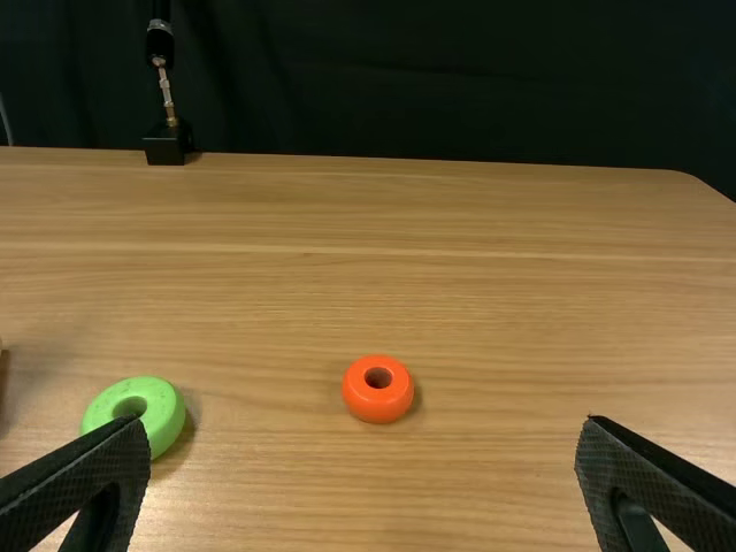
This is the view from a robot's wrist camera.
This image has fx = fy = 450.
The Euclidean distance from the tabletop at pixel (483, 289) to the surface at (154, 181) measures 40 centimeters.
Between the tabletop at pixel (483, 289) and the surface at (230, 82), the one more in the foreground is the tabletop at pixel (483, 289).
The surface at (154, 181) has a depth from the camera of 52 centimeters.
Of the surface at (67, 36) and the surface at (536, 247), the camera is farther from the surface at (67, 36).
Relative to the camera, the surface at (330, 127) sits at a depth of 70 centimeters.
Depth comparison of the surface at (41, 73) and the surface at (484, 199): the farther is the surface at (41, 73).
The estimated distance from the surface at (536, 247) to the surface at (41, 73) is 75 centimeters.
